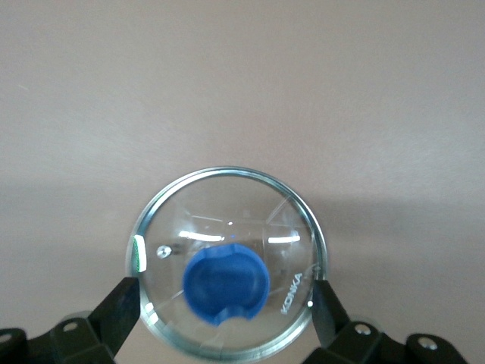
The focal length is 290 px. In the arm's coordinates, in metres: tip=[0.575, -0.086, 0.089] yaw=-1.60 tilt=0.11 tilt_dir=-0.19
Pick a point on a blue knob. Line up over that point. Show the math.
Blue knob: at (226, 285)
Going straight down, the gripper lands at: (229, 272)
Gap right in the picture ≈ -0.002 m
Gap up in the picture ≈ -0.009 m
Picture right, in the arm's axes = (cos(yaw), sin(yaw)) = (cos(-1.60), sin(-1.60)) = (-0.029, -1.000)
Picture up, in the arm's axes = (-sin(yaw), cos(yaw)) = (1.000, -0.029)
Move = gap right * picture right + gap up * picture up = -0.002 * (-0.029, -1.000) + (-0.009) * (1.000, -0.029) = (-0.009, 0.002) m
New position = tip + move = (0.575, -0.086) + (-0.009, 0.002) = (0.566, -0.084) m
Length of the move = sqrt((-0.009)^2 + 0.002^2) = 0.009 m
Lined up before the move (within 0.02 m)? 0.009 < 0.02, so yes
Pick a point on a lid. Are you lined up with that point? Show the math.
Lid: at (228, 227)
Going straight down, the gripper lands at: (229, 272)
Gap right in the picture ≈ -0.002 m
Gap up in the picture ≈ 0.027 m
Picture right, in the arm's axes = (cos(yaw), sin(yaw)) = (cos(-1.60), sin(-1.60)) = (-0.029, -1.000)
Picture up, in the arm's axes = (-sin(yaw), cos(yaw)) = (1.000, -0.029)
Move = gap right * picture right + gap up * picture up = -0.002 * (-0.029, -1.000) + 0.027 * (1.000, -0.029) = (0.027, 0.001) m
New position = tip + move = (0.575, -0.086) + (0.027, 0.001) = (0.602, -0.085) m
Length of the move = sqrt(0.027^2 + 0.001^2) = 0.027 m
Lined up (within 0.02 m)? 0.027 >= 0.02, so no
